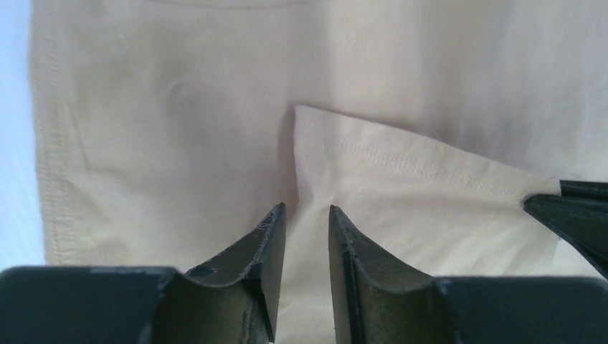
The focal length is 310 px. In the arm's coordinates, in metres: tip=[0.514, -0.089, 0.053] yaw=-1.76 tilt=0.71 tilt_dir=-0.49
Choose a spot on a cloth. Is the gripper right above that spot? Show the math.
Cloth: at (173, 80)
Where the gripper would land: (292, 191)
Error right in the image ~ -0.060 m
Error up in the image ~ 0.061 m
Image right, in the arm's axes = (cos(yaw), sin(yaw)) = (cos(-1.76), sin(-1.76)) = (-0.188, -0.982)
Image up, in the arm's axes = (-sin(yaw), cos(yaw)) = (0.982, -0.188)
Move = error right * image right + error up * image up = -0.060 * (-0.188, -0.982) + 0.061 * (0.982, -0.188) = (0.071, 0.047) m
Goal = tip + move = (0.514, -0.089) + (0.071, 0.047) = (0.585, -0.042) m
Length of the move = sqrt(0.071**2 + 0.047**2) = 0.085 m
Lined up (within 0.02 m)? 0.085 >= 0.02, so no
